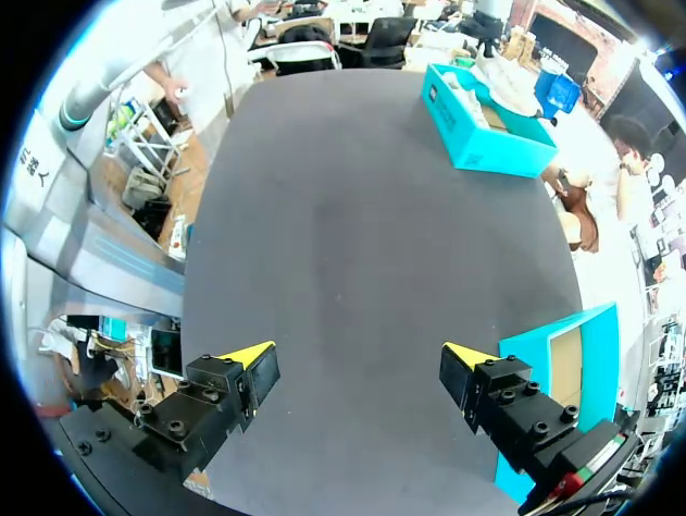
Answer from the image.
**Question:** Quick check: how far is the surface at (289, 339) from the surface at (238, 297)?
**Answer:** 0.13 meters.

**Question:** Say the depth of the surface at (224, 194).
**Answer:** 0.49 meters.

**Question:** The surface at (238, 297) — depth?
**Answer:** 0.41 meters.

**Question:** Camera distance of the surface at (341, 298)?
**Answer:** 0.40 meters.

**Question:** Is the surface at (415, 273) at less than 0.2 meters from the camera? (Y/N)
**Answer:** N.

